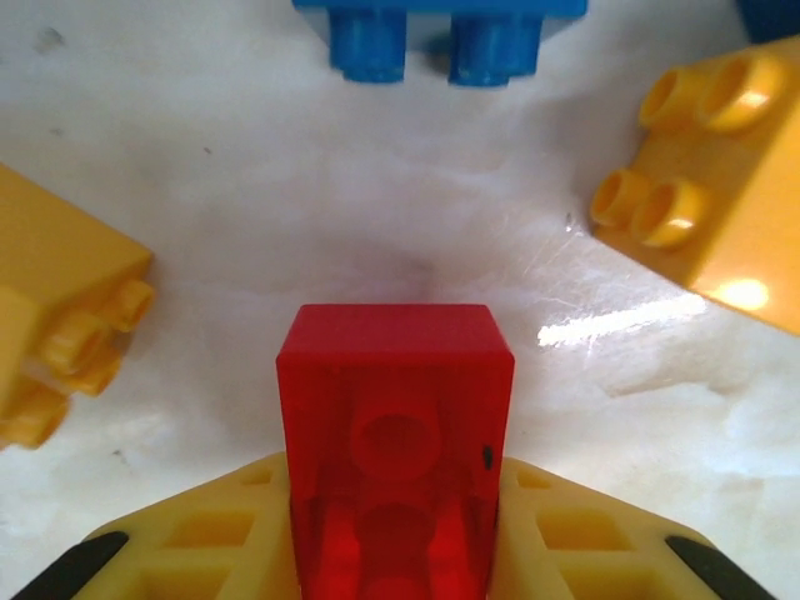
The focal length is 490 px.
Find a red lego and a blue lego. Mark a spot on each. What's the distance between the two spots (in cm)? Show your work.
Red lego: pixel (395, 393), depth ≈ 6.7 cm
Blue lego: pixel (495, 34), depth ≈ 5.4 cm
Difference in the image plane ≈ 4.4 cm
Depth difference = 6.7 - 5.4 = 1.3 cm
Distance = sqrt(difference in the image plane^2 + depth difference^2) = sqrt(4.4^2 + 1.3^2) = 4.6 cm
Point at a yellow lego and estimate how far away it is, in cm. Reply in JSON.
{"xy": [704, 206], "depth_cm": 6.1}
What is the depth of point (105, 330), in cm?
7.6
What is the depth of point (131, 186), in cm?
8.8
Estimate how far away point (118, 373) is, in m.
0.10
